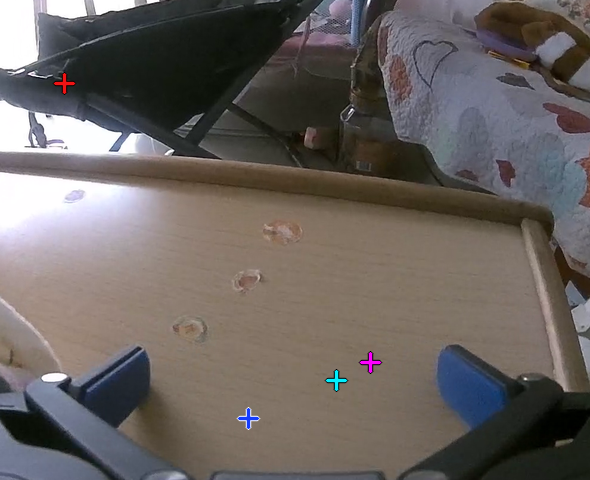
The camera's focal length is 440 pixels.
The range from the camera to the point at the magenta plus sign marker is 161 millimetres.
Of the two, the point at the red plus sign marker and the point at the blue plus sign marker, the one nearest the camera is the point at the blue plus sign marker.
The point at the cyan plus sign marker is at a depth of 155 millimetres.
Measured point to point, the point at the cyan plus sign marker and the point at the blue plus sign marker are 35 millimetres apart.
